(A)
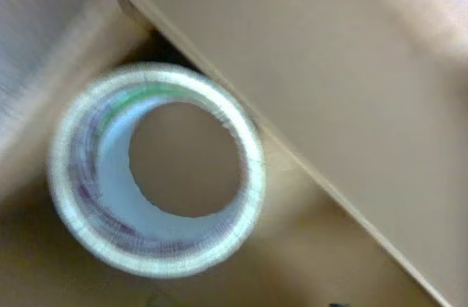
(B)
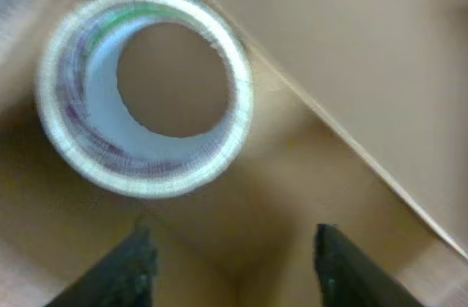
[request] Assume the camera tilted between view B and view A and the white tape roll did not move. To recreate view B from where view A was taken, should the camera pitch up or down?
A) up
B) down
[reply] B
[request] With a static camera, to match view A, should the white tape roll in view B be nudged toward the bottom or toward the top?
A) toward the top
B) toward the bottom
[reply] B
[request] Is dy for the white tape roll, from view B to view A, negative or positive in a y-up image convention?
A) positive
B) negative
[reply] B
